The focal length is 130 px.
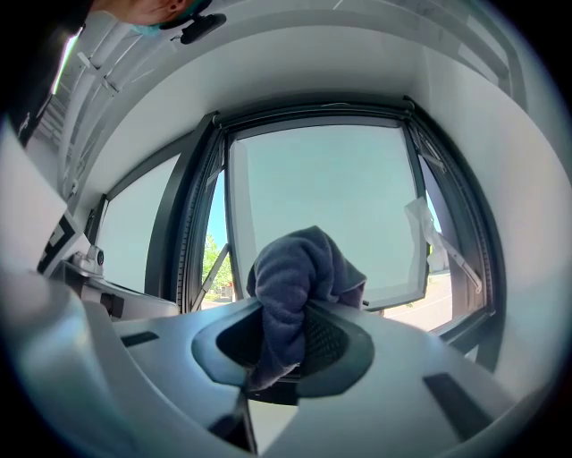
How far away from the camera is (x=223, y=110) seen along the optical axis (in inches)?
17.75

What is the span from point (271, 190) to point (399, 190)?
519mm

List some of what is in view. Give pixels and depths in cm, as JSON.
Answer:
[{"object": "cloth", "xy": [298, 273], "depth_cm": 8.5}]

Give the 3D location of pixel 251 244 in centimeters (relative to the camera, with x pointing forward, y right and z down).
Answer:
(52.0, -14.4, 6.3)

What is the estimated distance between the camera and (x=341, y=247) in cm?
47.7

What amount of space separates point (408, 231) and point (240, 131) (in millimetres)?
795

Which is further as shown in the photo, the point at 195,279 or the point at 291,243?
the point at 195,279

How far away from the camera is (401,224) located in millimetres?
439

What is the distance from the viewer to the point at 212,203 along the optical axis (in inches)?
17.81

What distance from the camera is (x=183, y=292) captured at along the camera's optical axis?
0.253 m

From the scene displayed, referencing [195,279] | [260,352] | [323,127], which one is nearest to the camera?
[260,352]

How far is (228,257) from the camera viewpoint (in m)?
0.498

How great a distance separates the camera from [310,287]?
0.089m

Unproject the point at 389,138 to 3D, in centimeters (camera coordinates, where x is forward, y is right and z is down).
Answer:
(44.3, 44.8, -40.2)

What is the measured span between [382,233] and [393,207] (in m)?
0.116

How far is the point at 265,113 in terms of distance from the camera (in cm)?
39.6

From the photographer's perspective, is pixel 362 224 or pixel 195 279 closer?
pixel 195 279

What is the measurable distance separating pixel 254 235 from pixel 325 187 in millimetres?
333
